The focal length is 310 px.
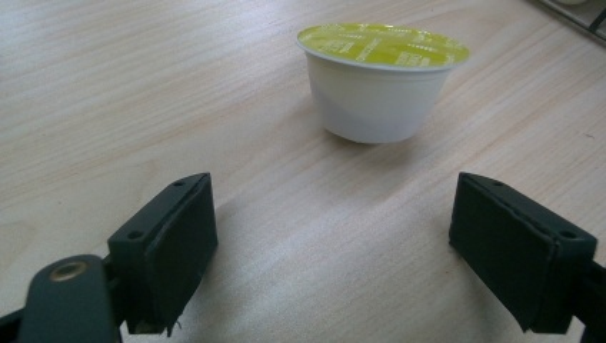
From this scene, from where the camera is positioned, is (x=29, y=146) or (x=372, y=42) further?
(x=29, y=146)

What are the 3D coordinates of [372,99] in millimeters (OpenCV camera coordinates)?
(21, -23, 96)

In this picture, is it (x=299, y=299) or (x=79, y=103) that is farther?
(x=79, y=103)

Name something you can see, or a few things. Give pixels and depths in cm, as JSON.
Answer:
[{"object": "yellow-lidded cup", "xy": [383, 82], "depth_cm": 9.1}]

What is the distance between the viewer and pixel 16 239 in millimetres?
104

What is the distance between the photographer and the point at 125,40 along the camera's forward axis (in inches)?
5.92

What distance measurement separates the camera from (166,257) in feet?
0.21

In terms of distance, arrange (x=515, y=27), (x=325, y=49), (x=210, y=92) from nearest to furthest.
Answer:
(x=325, y=49)
(x=210, y=92)
(x=515, y=27)

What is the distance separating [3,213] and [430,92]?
152 millimetres

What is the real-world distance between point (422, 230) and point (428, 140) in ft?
0.12

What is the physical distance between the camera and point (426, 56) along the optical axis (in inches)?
3.72

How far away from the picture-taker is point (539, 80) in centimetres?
13.8

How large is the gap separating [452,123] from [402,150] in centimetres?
2.6

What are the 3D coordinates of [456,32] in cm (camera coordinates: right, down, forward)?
(7.6, -7.0, 15.3)

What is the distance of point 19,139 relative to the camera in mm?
123

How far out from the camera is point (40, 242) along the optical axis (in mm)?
104

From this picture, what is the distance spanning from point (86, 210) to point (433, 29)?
0.17m

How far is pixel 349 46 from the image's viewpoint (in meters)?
0.10
